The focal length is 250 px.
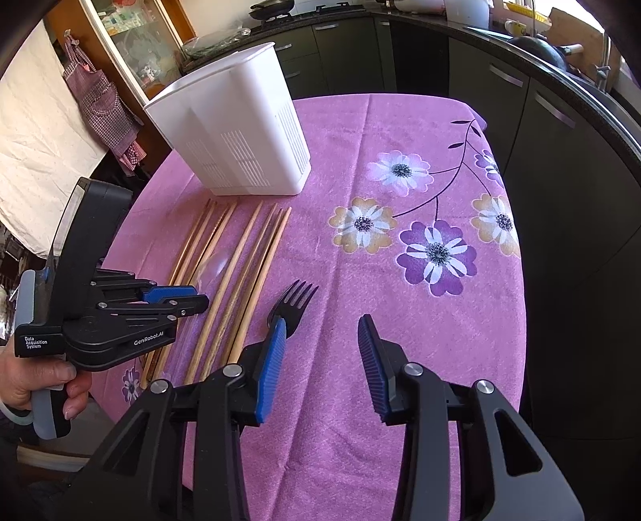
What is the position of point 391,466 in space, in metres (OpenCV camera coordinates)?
(0.052, 0.144, 0.127)

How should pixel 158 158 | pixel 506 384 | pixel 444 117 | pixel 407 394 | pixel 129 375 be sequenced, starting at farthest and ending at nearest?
pixel 158 158, pixel 444 117, pixel 129 375, pixel 506 384, pixel 407 394

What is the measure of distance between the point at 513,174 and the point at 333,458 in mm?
789

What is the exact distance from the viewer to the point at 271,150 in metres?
0.21

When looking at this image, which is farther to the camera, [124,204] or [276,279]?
[276,279]

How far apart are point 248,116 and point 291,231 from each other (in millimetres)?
118

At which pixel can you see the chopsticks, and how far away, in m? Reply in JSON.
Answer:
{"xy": [225, 283], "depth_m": 0.230}

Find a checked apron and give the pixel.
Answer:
(99, 100)

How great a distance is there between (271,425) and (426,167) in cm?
29.4

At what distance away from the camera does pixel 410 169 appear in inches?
9.71

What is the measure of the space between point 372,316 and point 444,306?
0.191 ft

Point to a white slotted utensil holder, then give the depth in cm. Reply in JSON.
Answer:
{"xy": [240, 140], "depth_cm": 19.9}

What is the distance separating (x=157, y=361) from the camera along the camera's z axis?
0.679 ft

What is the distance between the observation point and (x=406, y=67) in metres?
0.95

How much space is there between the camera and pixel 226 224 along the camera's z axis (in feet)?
0.90

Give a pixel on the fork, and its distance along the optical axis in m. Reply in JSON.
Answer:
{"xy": [297, 301], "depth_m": 0.197}

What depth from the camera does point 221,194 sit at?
29.9 centimetres

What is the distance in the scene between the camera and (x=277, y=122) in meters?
0.19

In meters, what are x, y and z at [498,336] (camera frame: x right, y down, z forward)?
(0.141, 0.057, 0.150)

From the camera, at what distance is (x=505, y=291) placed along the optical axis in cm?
16.3

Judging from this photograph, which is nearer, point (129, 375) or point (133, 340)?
point (133, 340)
